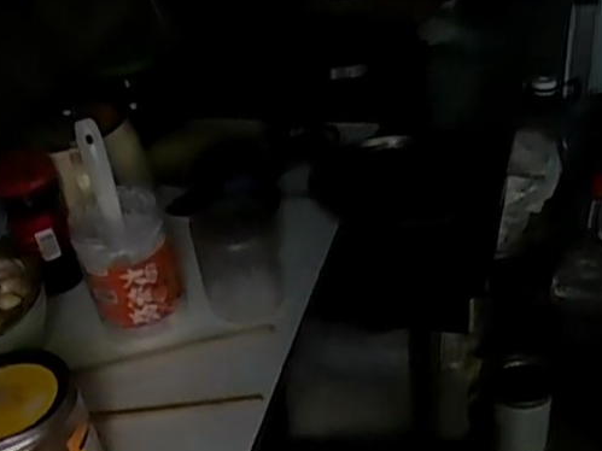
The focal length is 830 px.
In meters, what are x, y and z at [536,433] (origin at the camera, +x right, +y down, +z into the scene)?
(0.461, 0.408, 1.620)

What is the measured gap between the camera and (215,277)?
79.6 cm

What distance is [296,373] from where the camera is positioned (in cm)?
112.2

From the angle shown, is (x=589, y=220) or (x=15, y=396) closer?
(x=15, y=396)

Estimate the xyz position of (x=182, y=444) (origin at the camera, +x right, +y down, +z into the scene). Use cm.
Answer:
(-9.9, 18.3, 70.2)

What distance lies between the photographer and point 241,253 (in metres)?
0.779

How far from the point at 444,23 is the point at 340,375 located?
1.913ft

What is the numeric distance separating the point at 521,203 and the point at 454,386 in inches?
28.66

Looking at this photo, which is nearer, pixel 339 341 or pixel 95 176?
pixel 95 176

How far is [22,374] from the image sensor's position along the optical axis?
0.595 metres

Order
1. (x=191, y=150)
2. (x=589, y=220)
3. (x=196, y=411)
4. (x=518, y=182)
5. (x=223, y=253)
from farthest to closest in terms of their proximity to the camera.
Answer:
(x=589, y=220) → (x=518, y=182) → (x=191, y=150) → (x=223, y=253) → (x=196, y=411)

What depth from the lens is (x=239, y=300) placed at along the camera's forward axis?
0.796 m

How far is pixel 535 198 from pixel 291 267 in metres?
1.011

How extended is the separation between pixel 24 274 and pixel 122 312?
0.099 meters

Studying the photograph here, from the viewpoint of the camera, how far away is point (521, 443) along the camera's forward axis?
1.622 metres

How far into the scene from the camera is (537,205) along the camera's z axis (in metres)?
1.790

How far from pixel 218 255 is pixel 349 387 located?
40.3 cm

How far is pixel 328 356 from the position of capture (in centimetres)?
110.2

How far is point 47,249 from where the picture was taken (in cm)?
84.0

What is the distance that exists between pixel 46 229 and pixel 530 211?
48.48 inches

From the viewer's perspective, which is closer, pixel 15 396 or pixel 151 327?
pixel 15 396

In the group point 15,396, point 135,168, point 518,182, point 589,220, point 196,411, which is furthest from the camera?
point 589,220

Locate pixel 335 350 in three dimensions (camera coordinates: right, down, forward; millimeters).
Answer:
(46, 164, 1094)
